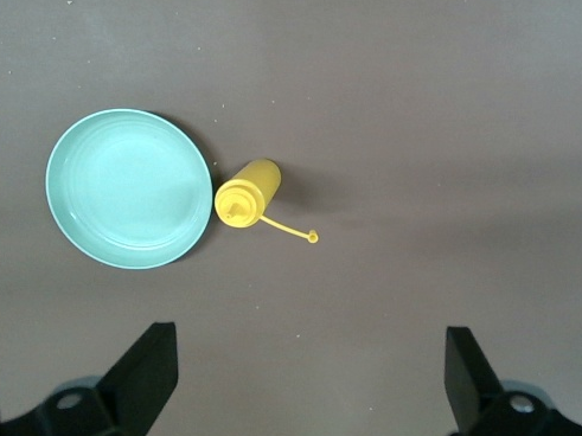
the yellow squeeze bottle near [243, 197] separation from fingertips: 27.5 cm
